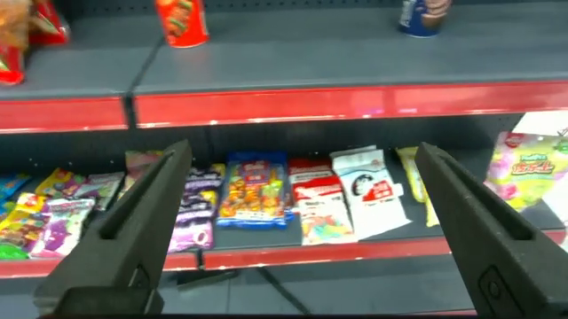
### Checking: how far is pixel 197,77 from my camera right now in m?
0.367

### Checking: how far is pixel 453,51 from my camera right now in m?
0.415

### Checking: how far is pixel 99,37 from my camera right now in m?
0.482

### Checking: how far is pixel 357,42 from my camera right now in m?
0.445

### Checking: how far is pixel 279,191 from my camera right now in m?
0.709

